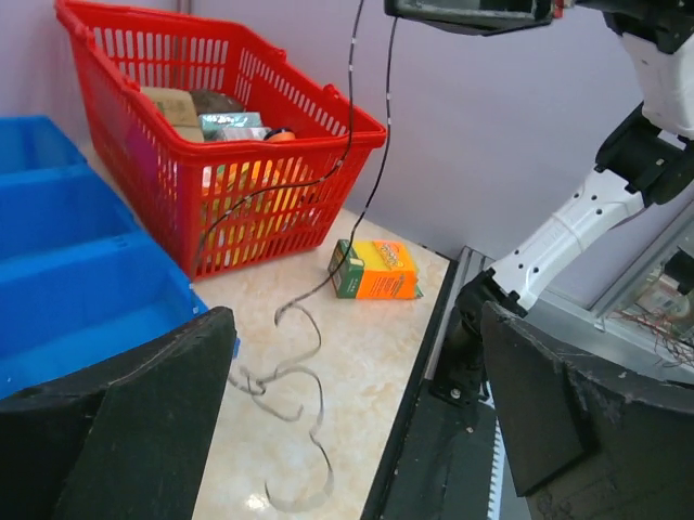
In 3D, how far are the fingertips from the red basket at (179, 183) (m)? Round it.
0.39 m

